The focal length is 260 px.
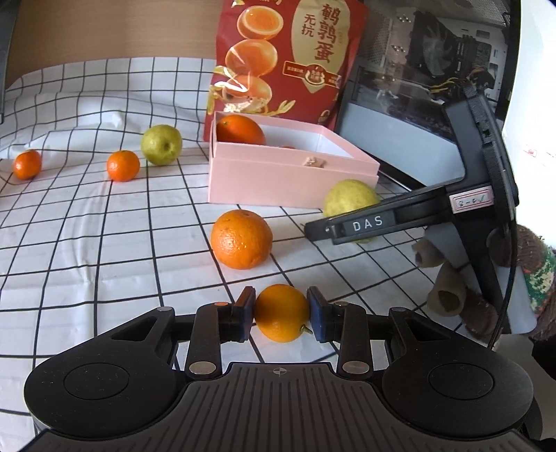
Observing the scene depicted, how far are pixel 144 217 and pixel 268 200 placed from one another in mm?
131

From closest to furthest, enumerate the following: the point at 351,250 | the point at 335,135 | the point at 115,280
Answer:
the point at 115,280 < the point at 351,250 < the point at 335,135

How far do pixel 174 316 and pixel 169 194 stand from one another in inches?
8.28

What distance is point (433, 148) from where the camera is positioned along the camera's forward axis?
33.2 cm

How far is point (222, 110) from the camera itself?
16.34 inches

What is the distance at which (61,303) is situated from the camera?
125 millimetres

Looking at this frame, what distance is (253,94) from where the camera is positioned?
39.3 centimetres

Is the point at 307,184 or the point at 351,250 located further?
the point at 307,184

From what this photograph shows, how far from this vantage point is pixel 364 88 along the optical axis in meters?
0.494

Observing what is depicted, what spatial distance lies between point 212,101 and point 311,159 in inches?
10.19

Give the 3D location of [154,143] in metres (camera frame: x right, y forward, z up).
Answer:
(-0.160, 0.295, 0.112)

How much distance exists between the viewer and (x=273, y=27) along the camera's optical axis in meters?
0.338

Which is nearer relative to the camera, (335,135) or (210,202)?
(210,202)

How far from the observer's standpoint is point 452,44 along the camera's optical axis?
1.071 ft

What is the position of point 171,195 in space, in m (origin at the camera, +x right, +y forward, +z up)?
(-0.117, 0.267, 0.037)

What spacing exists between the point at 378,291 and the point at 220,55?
0.428 metres

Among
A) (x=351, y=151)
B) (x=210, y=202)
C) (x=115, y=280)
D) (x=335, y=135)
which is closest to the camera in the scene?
(x=115, y=280)

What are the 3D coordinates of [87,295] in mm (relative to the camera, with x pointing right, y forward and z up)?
(-131, 138, -45)

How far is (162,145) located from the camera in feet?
0.981

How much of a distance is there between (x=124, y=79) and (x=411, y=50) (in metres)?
0.515

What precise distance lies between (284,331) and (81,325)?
126mm

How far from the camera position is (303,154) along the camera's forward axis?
26.2 centimetres
